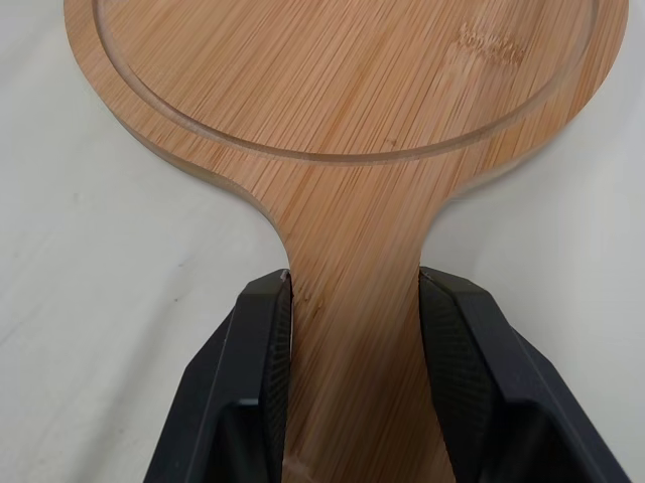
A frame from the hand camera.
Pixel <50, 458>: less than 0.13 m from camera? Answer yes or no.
yes

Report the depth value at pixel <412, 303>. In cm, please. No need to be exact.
Depth: 9 cm.

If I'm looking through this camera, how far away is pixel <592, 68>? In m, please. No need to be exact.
0.12 m.

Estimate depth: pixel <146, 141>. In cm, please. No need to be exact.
Close to 12 cm.

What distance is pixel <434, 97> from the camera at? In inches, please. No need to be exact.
Roughly 5 in from the viewpoint.

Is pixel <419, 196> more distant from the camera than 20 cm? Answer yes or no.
no

